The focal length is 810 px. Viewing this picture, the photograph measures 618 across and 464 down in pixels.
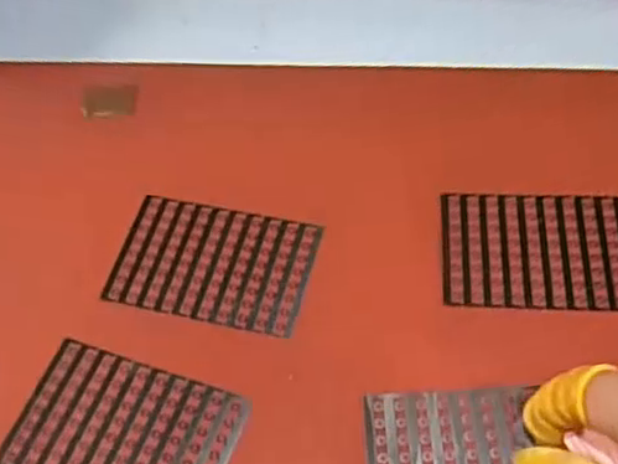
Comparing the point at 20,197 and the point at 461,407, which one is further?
the point at 20,197

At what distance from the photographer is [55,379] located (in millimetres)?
325

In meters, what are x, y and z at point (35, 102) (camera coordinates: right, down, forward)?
(-0.139, -0.066, 0.413)

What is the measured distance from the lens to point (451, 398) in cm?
30.7

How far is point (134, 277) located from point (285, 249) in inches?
2.60

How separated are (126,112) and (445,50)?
0.169 m

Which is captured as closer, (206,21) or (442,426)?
(442,426)

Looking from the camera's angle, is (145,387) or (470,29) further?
(470,29)

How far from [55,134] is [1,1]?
0.401 feet

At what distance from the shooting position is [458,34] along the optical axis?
437 millimetres

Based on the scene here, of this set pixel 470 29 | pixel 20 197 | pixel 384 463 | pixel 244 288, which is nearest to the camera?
pixel 384 463

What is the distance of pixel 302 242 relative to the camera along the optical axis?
354 mm

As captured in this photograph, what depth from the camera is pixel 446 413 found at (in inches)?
12.00

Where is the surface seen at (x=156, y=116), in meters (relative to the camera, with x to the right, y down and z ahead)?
(-0.075, -0.057, 0.402)

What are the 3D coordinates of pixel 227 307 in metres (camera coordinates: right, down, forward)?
(-0.034, 0.031, 0.339)

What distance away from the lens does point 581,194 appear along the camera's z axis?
0.358m

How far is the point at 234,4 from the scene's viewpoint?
454mm

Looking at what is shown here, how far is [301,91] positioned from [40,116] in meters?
0.131

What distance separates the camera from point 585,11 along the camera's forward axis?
1.436 ft

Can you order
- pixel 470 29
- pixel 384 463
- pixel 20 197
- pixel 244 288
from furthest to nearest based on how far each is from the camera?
pixel 470 29 > pixel 20 197 > pixel 244 288 > pixel 384 463

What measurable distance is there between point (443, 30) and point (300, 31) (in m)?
0.077

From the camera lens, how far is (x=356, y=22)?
444 millimetres

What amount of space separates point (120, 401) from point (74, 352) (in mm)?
31
